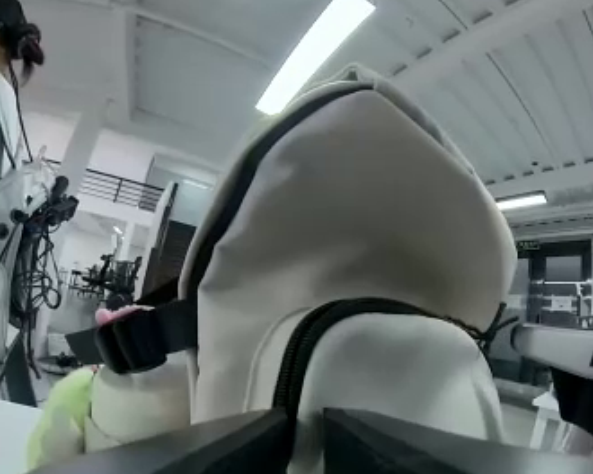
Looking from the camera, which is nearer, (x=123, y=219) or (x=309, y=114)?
(x=309, y=114)

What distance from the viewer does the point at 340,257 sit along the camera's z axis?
0.16 meters

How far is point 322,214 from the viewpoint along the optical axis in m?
0.15

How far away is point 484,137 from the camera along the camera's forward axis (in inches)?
93.66

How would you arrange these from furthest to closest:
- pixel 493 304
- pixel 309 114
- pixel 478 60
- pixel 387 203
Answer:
pixel 478 60 > pixel 493 304 > pixel 387 203 > pixel 309 114

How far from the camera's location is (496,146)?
2443 millimetres

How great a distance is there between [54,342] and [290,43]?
3.43 m

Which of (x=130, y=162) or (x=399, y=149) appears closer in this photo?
(x=399, y=149)

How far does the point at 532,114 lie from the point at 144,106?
12.849 ft

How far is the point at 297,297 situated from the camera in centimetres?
14.4

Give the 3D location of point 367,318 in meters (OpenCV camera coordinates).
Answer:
(0.036, 0.041, 0.130)

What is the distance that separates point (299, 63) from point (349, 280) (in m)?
1.86

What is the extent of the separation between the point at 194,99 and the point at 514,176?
3.75m

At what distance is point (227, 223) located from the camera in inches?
5.44

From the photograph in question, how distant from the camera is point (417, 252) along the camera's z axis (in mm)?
170

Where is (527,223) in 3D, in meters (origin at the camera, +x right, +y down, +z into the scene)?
(3.771, -0.353, 3.688)

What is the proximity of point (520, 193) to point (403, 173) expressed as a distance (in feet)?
12.20

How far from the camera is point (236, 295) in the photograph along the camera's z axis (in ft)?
0.44

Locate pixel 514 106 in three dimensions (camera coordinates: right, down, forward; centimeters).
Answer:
(183.7, -119.1, 189.2)

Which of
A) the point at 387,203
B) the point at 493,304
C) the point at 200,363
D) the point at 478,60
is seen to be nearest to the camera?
the point at 200,363

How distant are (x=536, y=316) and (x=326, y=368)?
5.49 m

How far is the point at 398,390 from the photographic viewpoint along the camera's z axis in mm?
123

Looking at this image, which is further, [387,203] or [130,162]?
[130,162]
